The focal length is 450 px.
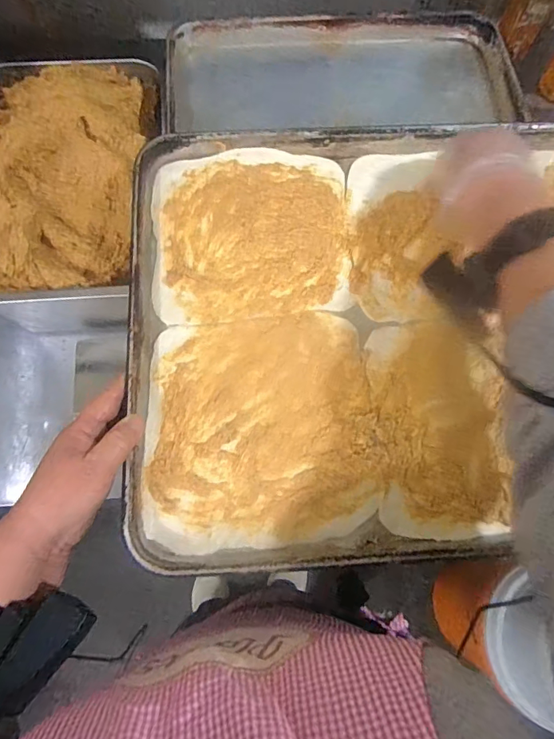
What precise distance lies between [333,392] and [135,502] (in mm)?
185

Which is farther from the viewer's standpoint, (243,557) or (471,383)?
(471,383)

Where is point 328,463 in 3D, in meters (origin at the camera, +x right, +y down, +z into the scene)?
(0.042, 0.077, 0.377)

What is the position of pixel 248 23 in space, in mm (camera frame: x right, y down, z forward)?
(-35, -423, 535)

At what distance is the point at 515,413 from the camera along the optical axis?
28.1 centimetres

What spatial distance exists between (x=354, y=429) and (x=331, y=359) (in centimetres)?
6.5

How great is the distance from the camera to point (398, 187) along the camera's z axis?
45.2 cm

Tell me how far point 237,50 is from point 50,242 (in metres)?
0.323

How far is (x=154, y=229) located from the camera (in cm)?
43.5

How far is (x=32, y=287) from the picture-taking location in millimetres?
498

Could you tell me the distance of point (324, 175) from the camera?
1.509 ft

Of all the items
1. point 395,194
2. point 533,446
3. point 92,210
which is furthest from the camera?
point 92,210

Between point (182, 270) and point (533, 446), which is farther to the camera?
point (182, 270)

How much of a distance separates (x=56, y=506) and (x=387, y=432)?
26.0cm

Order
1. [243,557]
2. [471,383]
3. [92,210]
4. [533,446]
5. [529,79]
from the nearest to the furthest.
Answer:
[533,446], [243,557], [471,383], [92,210], [529,79]

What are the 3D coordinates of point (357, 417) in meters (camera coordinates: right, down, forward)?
(0.069, 0.040, 0.386)

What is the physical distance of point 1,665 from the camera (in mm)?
277

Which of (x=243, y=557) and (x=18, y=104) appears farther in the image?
(x=18, y=104)

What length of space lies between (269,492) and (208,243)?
0.235 m

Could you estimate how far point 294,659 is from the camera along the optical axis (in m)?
0.274

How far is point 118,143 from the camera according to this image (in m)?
0.518

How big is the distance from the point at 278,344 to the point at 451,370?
0.157m

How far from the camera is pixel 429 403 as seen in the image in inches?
15.60
